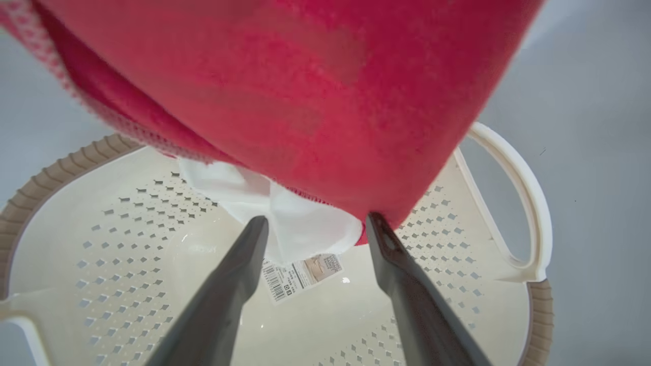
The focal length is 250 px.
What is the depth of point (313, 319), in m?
0.231
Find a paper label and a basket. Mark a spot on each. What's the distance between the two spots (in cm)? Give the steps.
Paper label: pixel (300, 276), depth ≈ 23.8 cm
Basket: pixel (102, 244), depth ≈ 16.1 cm
Difference across the image ≈ 13.5 cm
Depth difference = 23.8 - 16.1 = 7.7 cm
Distance = √(difference across the image² + depth difference²) = √(13.5² + 7.7²) = 15.5 cm
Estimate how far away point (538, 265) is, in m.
0.130
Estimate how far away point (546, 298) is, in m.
0.130
